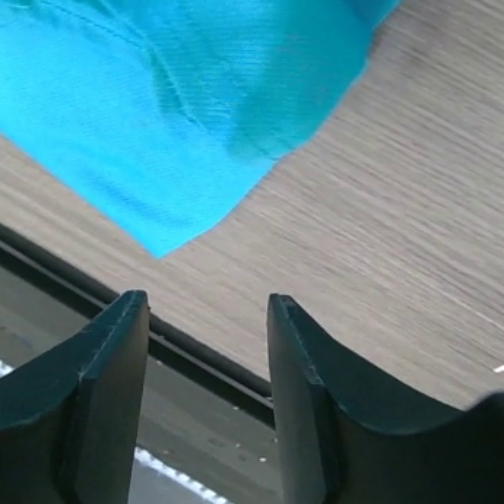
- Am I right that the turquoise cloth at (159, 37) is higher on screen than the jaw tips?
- Yes.
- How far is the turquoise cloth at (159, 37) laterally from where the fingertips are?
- Should be 0.014 m left.
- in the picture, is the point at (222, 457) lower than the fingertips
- Yes.
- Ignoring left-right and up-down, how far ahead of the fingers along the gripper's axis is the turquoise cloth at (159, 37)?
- Looks like 0.072 m.
